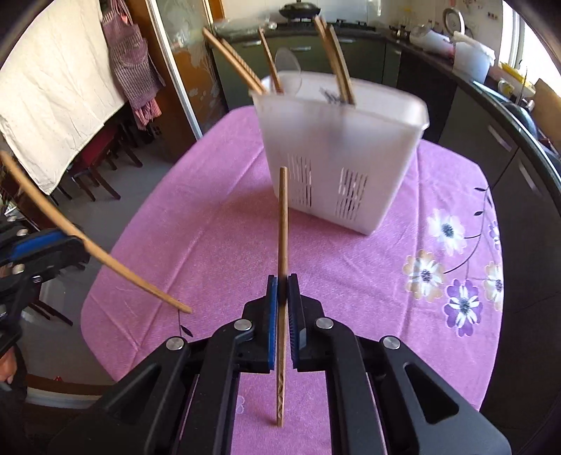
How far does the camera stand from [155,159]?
1.647 metres

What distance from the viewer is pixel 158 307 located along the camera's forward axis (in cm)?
22.8

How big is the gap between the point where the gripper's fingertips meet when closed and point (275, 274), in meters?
0.109

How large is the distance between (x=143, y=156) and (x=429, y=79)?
229.6cm

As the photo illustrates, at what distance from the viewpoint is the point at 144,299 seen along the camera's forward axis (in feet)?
0.772

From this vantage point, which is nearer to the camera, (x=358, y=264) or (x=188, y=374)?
(x=188, y=374)

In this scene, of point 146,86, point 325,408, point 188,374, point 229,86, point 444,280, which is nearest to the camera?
point 188,374

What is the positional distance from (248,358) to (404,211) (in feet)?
0.897

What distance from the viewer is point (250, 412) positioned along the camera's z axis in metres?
0.160

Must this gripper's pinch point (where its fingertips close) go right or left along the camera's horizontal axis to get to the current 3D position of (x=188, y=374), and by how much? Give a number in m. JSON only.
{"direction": "left", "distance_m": 0.035}

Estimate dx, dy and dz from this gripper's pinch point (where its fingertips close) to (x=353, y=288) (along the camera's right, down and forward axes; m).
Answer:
(0.079, 0.025, 0.088)

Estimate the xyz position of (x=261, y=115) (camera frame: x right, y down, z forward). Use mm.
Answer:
(-15, -101, 169)

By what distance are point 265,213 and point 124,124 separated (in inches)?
89.24

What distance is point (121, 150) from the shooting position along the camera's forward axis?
193.8cm

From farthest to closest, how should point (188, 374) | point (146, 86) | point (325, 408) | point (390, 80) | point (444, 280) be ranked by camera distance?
point (390, 80)
point (146, 86)
point (444, 280)
point (325, 408)
point (188, 374)

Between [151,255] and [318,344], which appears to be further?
[151,255]

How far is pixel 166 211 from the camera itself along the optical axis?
30.9 centimetres

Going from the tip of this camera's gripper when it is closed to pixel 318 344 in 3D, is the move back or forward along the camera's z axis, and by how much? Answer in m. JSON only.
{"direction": "back", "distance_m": 0.056}

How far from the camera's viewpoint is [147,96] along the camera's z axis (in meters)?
0.879

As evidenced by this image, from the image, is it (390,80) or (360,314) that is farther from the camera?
(390,80)

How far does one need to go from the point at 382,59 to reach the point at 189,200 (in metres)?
1.699

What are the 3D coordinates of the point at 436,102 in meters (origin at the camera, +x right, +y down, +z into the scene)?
(0.746, -0.613, 0.678)

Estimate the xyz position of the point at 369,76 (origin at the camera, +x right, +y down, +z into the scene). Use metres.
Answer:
(0.695, -1.188, 1.233)

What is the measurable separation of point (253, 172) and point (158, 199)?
0.559ft

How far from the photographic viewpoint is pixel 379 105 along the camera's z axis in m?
0.155

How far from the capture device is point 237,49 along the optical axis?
3.691 ft

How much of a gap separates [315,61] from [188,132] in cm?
103.7
